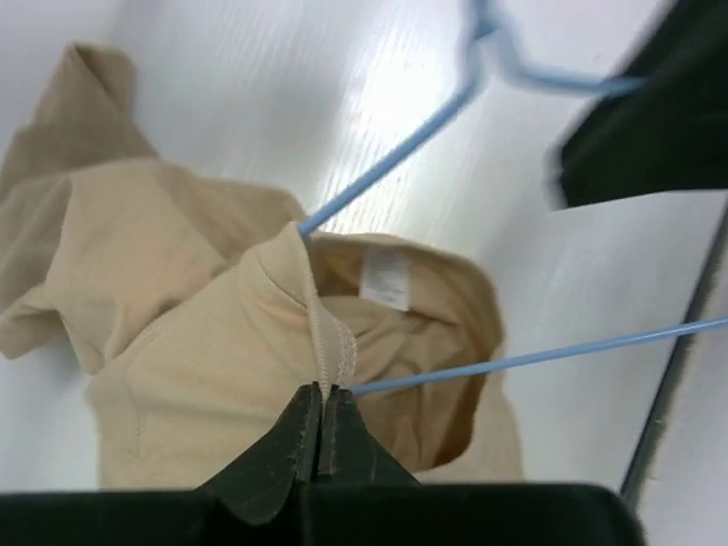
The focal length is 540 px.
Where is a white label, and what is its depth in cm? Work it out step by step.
Location: (384, 270)
Edge pixels: (383, 304), (390, 249)
Size in pixels = √((390 - 383)² + (304 - 249)²) = 55 px
True size ≈ 3.2 cm
Depth = focal length × true size / size in pixels = 540 × 3.2 / 55 = 31.4 cm
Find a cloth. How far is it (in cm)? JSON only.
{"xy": [178, 279], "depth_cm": 25.8}
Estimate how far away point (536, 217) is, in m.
0.338
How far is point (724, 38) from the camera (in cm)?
11.8
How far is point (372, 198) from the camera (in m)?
0.336
